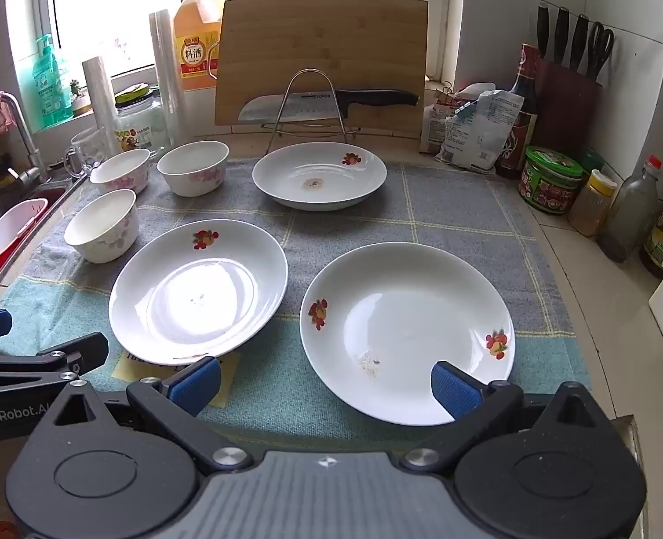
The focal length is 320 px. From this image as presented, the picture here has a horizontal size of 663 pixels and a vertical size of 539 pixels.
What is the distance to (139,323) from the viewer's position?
268 millimetres

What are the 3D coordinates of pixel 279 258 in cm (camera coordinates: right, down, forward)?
(-4.9, -1.0, 30.4)

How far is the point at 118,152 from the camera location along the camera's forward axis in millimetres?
535

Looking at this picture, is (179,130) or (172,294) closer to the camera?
(172,294)

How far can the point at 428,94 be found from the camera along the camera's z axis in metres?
0.52

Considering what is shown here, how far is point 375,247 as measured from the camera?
0.31 meters

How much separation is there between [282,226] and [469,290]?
0.22m

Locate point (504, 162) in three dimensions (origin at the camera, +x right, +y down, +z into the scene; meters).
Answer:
(0.298, -0.187, 0.485)

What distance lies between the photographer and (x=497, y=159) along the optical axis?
49.1 cm

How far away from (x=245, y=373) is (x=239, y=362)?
0.038 ft

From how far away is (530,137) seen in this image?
44.8cm

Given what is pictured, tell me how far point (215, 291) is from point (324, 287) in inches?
4.32

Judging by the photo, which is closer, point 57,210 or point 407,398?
point 407,398

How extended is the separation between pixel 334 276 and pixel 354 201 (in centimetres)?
12.8

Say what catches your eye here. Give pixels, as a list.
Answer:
- wire rack [309, 107]

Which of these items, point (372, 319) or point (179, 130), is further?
point (179, 130)

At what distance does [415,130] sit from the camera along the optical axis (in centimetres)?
48.9

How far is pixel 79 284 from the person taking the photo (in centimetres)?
31.3
